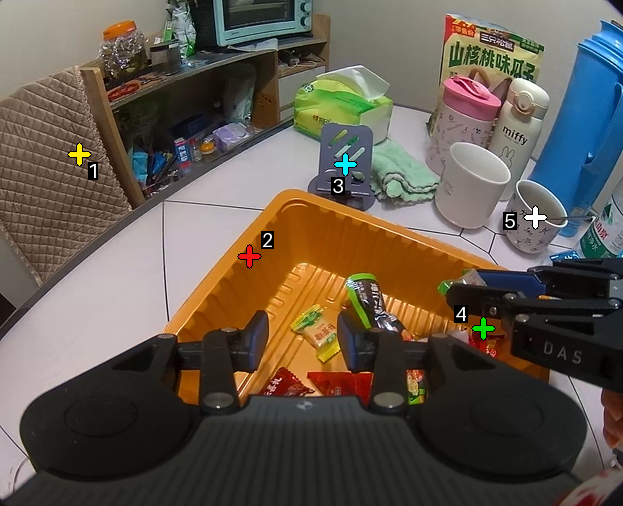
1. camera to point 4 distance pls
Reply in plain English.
Point 4 sits 9.0 inches from the camera.
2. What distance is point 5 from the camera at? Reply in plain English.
The z-distance from the camera to point 5 is 10.1 inches.
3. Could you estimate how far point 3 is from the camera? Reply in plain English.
Point 3 has a depth from the camera of 12.3 inches.
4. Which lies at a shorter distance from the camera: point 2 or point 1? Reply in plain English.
Of point 2 and point 1, the camera is closer to point 2.
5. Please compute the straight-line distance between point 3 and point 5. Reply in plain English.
The distance of point 3 from point 5 is about 9.3 inches.
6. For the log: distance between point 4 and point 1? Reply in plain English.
The distance from point 4 to point 1 is 38.7 inches.
